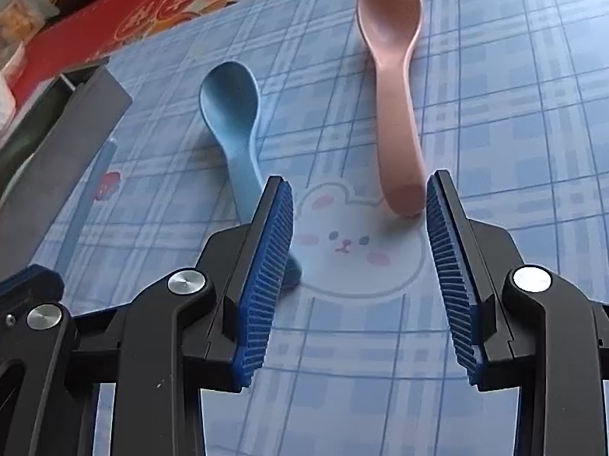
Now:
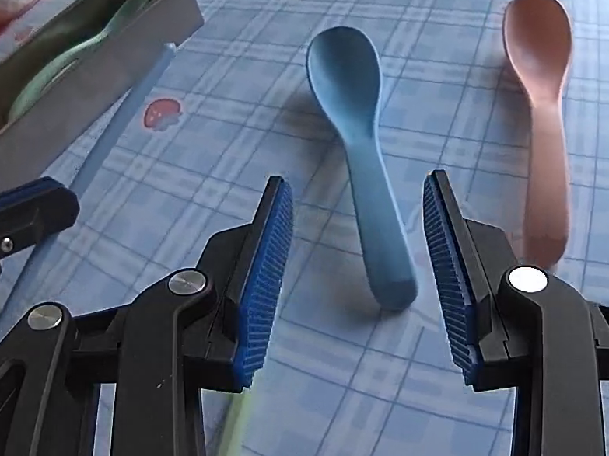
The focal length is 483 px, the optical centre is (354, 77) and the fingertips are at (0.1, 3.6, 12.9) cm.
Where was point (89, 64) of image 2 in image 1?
[37, 162]
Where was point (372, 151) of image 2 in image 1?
[248, 161]
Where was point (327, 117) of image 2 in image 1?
[220, 144]
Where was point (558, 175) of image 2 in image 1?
[404, 128]
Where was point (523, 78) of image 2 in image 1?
[376, 52]
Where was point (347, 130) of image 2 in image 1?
[231, 149]
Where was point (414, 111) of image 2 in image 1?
[295, 115]
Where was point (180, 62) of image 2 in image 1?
[117, 139]
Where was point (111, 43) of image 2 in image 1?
[52, 139]
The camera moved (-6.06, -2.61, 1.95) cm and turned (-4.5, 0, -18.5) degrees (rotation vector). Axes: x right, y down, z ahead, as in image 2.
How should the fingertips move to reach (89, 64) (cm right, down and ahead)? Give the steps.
In image 1: (37, 162)
Lens distortion: too large to triangulate
Depth by eye ~ 24.9 cm
Right of the camera ~ -15.4 cm
Down from the camera ~ -0.8 cm
Offset = (right, down, depth) - fingertips = (-15.4, -0.8, 24.9) - (0.1, 3.6, 12.9) = (-15.5, -4.4, 12.0) cm
Would closing now pinch that exact spot? no
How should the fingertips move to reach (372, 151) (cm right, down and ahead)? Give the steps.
In image 1: (248, 161)
Lens distortion: small
Corrected for the turn = (248, 161) rotated by (4.5, 0, 18.5) degrees = (234, 86)
Shift in x = 234 - 372 = -138 px
Pixels from centre = 234 - 354 = -120 px
Depth = (focal length * move right - pixels from centre * move ahead) / shift = (483 * (-6.06) - (-120) * 1.95) / (-138) = (-2926.98 - (-234)) / (-138) = -2692.98 / (-138) = 19.5 cm
Right of the camera = (x - centre x) * depth / focal length = (372 - 354) * 19.5 / 483 = 0.7 cm
Down from the camera = (y - centre y) * depth / focal length = (151 - 77) * 19.5 / 483 = 3.0 cm
Offset = (right, down, depth) - fingertips = (0.7, 3.0, 19.5) - (0.1, 3.6, 12.9) = (0.6, -0.6, 6.6) cm
Would closing now pinch that exact spot? no
